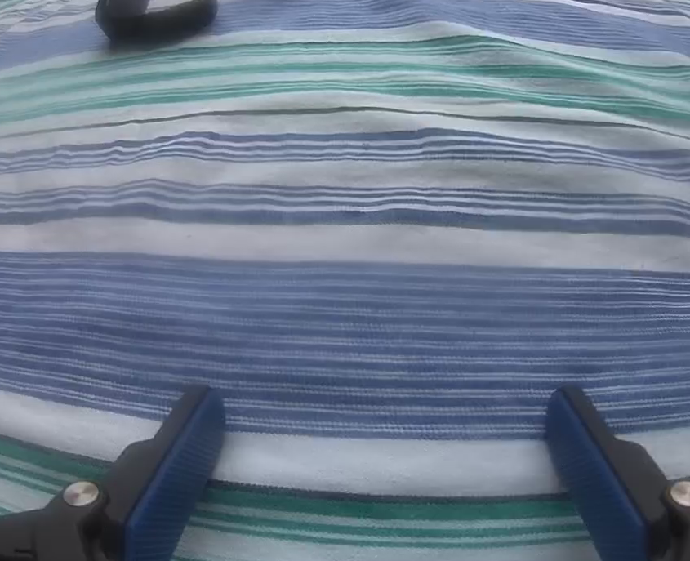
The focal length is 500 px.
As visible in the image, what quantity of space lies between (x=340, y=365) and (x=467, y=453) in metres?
0.039

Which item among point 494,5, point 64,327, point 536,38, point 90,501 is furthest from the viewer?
point 494,5

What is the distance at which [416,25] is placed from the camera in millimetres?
229

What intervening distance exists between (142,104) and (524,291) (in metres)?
0.180

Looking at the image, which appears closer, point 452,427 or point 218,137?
point 452,427

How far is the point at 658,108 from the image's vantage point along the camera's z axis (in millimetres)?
185

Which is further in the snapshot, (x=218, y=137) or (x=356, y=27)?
(x=356, y=27)

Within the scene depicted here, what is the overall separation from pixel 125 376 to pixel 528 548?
0.111 metres

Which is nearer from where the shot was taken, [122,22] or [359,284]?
[359,284]

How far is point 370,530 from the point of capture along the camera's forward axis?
0.103m

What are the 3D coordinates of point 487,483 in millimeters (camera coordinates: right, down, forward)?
(32, 48, 107)

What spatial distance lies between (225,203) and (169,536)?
0.364ft

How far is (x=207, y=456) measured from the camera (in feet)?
0.347

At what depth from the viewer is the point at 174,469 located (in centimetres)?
8.7

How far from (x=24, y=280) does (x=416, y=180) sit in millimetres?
142

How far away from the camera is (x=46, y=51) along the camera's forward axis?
25.9 centimetres

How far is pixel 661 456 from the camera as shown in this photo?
0.104m

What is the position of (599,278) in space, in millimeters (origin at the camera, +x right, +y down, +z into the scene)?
(76, 0, 137)

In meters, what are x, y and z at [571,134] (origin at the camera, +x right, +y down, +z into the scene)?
(0.088, -0.056, 0.175)

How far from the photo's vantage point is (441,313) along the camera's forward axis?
134 mm

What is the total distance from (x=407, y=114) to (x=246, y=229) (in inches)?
3.10

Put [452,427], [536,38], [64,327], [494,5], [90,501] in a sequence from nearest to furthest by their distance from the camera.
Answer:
[90,501] → [452,427] → [64,327] → [536,38] → [494,5]

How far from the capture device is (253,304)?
0.458ft
